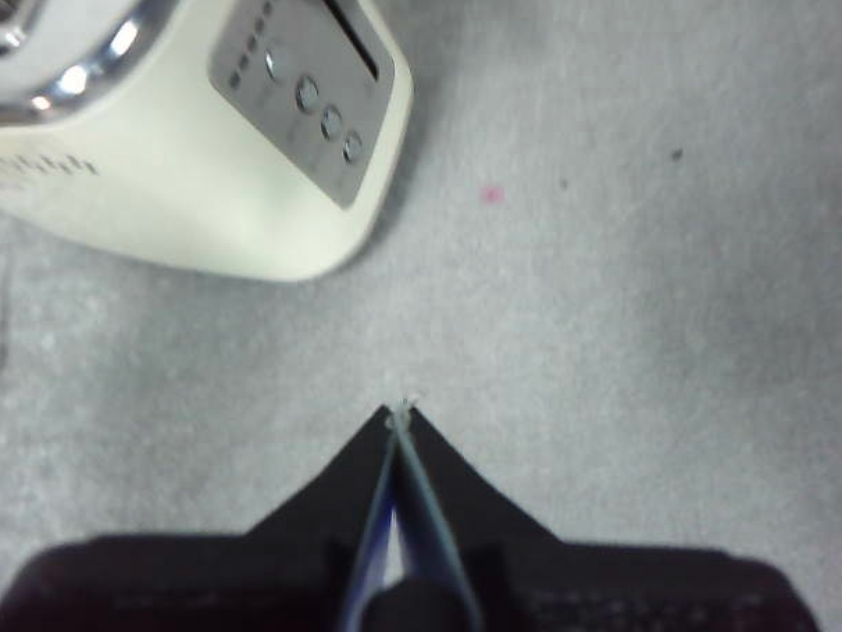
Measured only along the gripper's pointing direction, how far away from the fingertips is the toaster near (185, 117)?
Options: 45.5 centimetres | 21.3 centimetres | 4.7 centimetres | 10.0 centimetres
10.0 centimetres
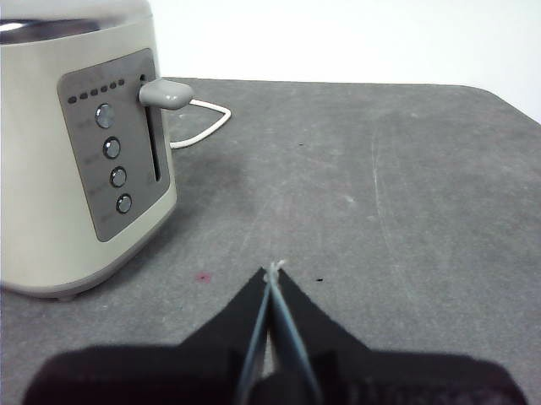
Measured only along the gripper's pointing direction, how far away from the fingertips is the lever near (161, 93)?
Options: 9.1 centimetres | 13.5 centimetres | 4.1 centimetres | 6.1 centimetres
13.5 centimetres
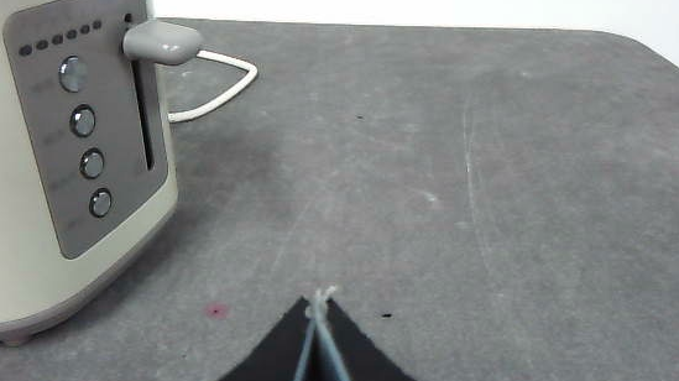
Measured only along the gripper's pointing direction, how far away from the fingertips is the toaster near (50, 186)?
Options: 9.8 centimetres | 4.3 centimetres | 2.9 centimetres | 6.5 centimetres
9.8 centimetres
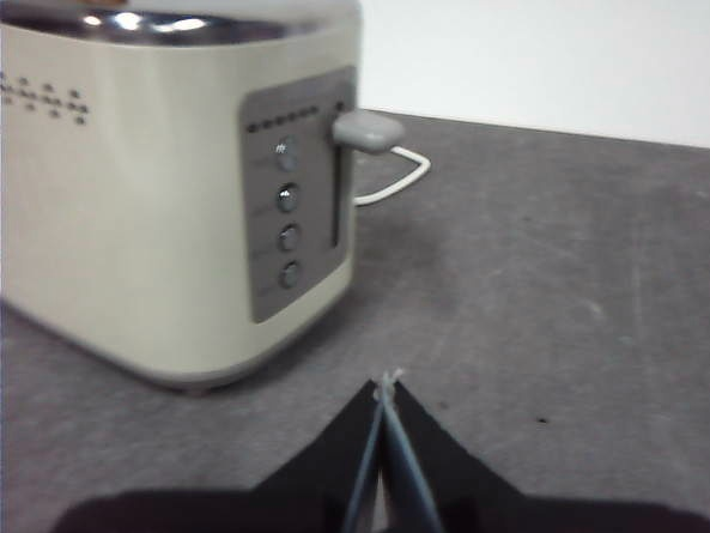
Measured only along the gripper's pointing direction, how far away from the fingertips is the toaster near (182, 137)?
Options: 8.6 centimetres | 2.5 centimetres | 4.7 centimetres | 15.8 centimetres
8.6 centimetres
